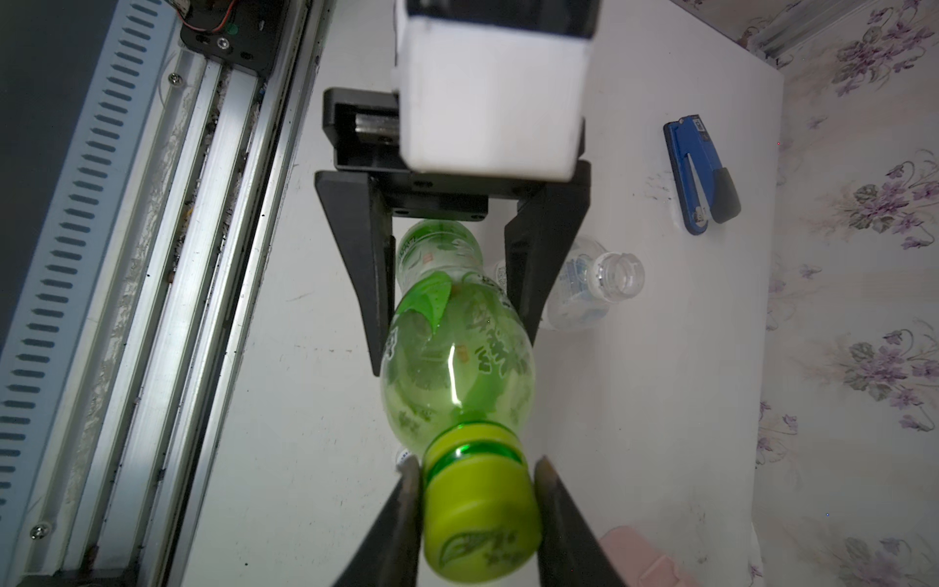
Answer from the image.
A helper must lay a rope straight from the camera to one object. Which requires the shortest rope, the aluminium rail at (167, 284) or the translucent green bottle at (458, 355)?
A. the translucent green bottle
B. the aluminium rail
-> A
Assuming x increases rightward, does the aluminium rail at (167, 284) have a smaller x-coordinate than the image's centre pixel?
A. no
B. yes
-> B
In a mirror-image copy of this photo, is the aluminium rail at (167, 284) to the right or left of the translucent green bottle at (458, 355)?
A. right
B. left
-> A
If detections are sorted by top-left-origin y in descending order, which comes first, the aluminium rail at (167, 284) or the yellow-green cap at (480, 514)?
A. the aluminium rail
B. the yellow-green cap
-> B
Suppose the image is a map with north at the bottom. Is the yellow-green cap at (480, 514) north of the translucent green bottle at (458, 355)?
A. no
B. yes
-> B
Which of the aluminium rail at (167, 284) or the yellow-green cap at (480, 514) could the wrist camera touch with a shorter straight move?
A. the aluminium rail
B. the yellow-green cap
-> B
